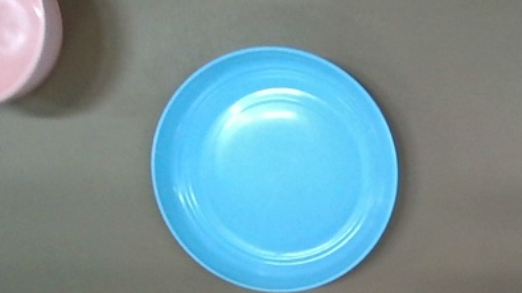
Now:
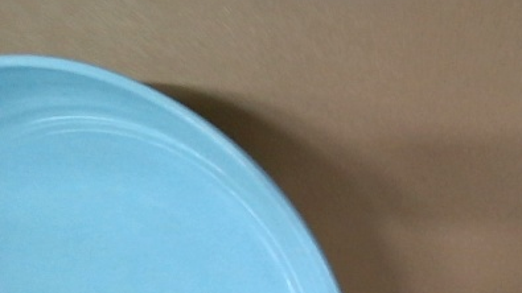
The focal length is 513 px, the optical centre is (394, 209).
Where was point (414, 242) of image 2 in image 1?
[405, 118]
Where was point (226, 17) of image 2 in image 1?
[320, 27]
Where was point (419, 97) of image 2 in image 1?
[403, 54]
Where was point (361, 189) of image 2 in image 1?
[381, 96]
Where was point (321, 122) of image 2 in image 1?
[362, 68]
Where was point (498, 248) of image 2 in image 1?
[443, 119]
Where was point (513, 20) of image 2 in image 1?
[439, 19]
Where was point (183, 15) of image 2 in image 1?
[301, 28]
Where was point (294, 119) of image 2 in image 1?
[350, 68]
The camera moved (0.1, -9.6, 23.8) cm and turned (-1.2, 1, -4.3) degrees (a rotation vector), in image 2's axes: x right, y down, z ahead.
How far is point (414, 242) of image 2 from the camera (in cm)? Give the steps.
Match in image 1: (405, 118)
Lens distortion: small
Without the rotation = (405, 118) rotated by (1.2, -1, 4.3) degrees = (403, 108)
Disparity in y = 108 − 242 = -134 px
Pixels from centre = 108 − 209 = -101 px
Depth = (focal length × move down − pixels from centre × move ahead) ÷ disparity = (513 × (-9.6) − (-101) × 23.8) ÷ (-134) = (-4924.8 − (-2403.8)) ÷ (-134) = -2521 ÷ (-134) = 18.8 cm
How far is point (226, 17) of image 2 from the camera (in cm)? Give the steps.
Match in image 1: (320, 27)
Lens distortion: small
Without the rotation = (320, 27) rotated by (1.2, -1, 4.3) degrees = (325, 9)
Disparity in x = 325 − 226 = 99 px
Pixels from centre = 325 − 394 = -69 px
Depth = (focal length × move right − pixels from centre × move ahead) ÷ disparity = (513 × 0.1 − (-69) × 23.8) ÷ 99 = (51.3 − (-1642.2)) ÷ 99 = 1693.5 ÷ 99 = 17.1 cm
